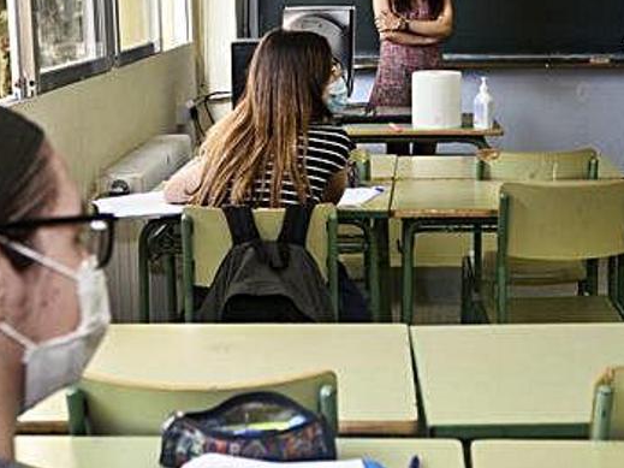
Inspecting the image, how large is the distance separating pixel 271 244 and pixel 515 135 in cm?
384

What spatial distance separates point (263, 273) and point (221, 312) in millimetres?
138

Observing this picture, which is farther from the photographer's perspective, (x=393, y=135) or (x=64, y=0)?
(x=393, y=135)

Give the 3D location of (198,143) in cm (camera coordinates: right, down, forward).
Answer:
(-57, -45, 590)

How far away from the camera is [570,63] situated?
6330mm

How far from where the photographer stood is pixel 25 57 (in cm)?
340

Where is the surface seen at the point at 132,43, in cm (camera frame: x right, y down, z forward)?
(-77, -81, 502)

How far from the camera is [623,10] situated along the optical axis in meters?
6.31

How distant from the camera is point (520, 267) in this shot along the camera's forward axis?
3904 mm

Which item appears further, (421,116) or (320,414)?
(421,116)

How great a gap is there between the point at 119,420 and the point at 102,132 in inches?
101

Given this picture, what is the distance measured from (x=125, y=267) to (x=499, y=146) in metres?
3.15

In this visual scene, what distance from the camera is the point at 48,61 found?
3711 millimetres

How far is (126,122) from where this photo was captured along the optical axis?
4.68 metres

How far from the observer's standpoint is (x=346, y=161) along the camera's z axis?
3.40 meters

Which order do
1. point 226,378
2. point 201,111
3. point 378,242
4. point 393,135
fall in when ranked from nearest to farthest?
point 226,378, point 378,242, point 393,135, point 201,111

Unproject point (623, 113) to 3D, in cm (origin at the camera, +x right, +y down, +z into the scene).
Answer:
(173, -67, 650)

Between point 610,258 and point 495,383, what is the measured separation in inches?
62.7

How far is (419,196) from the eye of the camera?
378 cm

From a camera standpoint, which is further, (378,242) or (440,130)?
(440,130)

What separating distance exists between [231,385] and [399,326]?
0.71m

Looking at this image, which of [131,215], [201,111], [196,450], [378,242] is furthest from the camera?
[201,111]

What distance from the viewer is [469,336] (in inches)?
94.0
